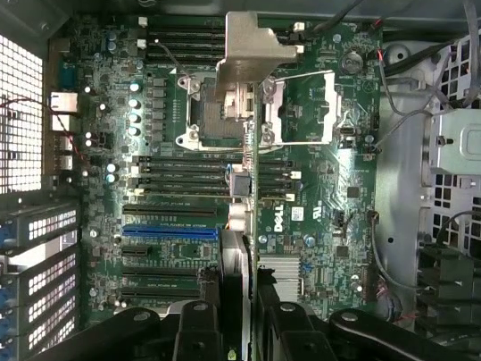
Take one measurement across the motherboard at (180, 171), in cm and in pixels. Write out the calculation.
True size ≈ 28.8 cm
Edge pixels: (75, 170), (375, 173)
Size in the image = √((375 - 75)² + (173 - 170)²) = 300 px
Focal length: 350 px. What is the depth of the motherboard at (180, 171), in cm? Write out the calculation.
Distance = focal length · true size / size in the image = 350 · 28.8 / 300 = 33.6 cm
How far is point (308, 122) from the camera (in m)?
0.33
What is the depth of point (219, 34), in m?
0.33
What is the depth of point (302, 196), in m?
0.34
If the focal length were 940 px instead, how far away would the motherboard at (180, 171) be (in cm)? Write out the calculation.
Distance = focal length · true size / size in the image = 940 · 28.8 / 300 = 90.2 cm
